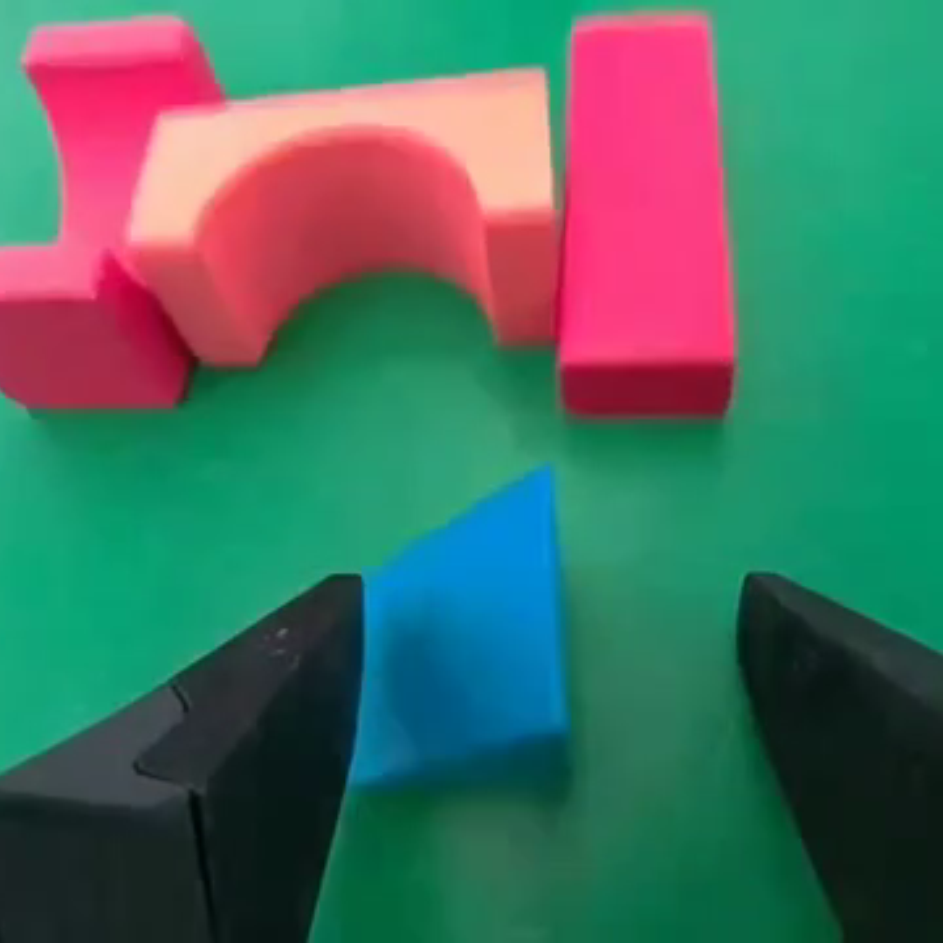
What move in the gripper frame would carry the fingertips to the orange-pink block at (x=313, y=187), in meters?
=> 0.035 m left, 0.053 m up and 0.041 m forward.
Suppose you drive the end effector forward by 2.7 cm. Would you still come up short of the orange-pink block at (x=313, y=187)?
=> Yes.
